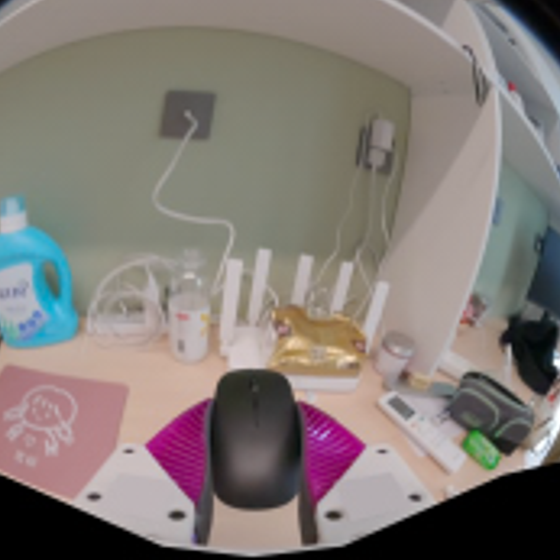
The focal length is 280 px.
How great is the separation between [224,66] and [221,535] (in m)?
0.680

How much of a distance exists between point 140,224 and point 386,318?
546mm

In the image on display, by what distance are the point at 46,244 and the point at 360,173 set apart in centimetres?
60.7

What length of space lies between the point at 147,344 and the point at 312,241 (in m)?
0.379

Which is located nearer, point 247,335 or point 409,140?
point 247,335

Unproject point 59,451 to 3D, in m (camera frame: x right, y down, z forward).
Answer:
(-0.268, 0.209, 0.216)

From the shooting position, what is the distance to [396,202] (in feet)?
1.933

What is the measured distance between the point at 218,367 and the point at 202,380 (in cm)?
4.1

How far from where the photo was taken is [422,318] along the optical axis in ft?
1.662

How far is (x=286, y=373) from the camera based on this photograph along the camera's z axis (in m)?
0.416

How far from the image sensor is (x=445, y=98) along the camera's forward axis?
402 millimetres

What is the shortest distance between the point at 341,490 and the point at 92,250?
1.817 ft

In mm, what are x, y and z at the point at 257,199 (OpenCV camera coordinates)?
(-40, -151, 511)

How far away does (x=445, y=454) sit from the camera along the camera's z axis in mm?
308

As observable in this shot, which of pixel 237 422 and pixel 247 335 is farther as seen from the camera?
pixel 247 335

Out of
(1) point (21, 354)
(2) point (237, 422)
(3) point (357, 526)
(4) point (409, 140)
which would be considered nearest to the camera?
(3) point (357, 526)

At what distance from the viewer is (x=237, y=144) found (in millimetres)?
461

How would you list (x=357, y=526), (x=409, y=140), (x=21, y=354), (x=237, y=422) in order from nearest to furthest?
(x=357, y=526) < (x=237, y=422) < (x=21, y=354) < (x=409, y=140)

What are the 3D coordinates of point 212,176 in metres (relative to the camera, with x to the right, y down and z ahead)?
(-0.117, -0.187, 0.472)

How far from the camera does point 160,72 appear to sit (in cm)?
36.4

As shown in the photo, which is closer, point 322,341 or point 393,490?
point 393,490

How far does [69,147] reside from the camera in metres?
0.364

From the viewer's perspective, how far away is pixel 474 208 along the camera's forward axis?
1.277 feet
